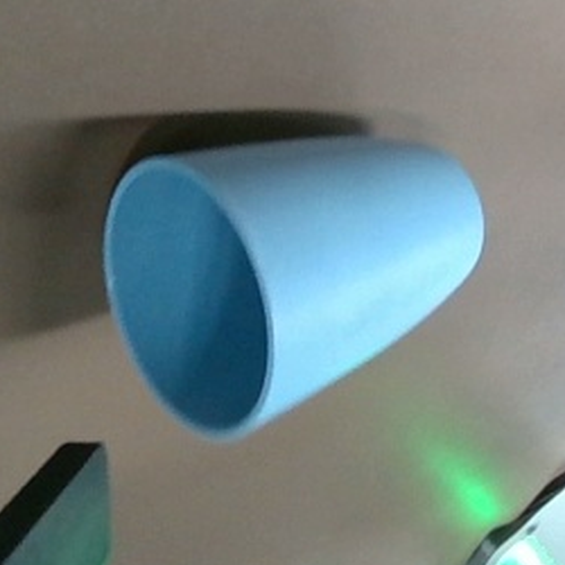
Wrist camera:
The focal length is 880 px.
real length of the cup at (290, 276)?
Answer:
10.8 cm
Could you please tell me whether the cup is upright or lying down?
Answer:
Lying on its side
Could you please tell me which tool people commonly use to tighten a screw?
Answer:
A screwdriver
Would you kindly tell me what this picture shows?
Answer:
It shows a blue cup on a plain brownish-grey surface, seen close up with the tips of a gripper at the bottom corners.
Is the cup at (290, 276) more than 12 cm in width?
Answer:
no
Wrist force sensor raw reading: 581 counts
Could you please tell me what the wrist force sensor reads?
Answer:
581 counts
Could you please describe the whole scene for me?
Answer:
A plain light blue cup lies on its side on a brownish-grey surface, with its open end facing the left and a dark shadow behind it. Parts of what look like gripper fingers show in the two lower corners. A bright green glow falls on the surface near the lower right.
